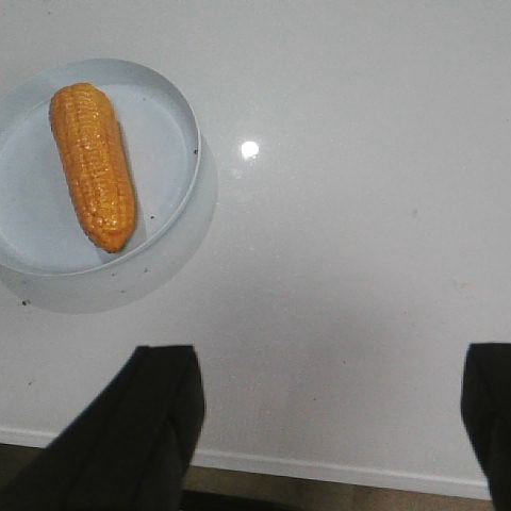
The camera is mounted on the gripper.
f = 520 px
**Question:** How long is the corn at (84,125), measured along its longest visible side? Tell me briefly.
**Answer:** In real life, the corn at (84,125) is about 128 mm long.

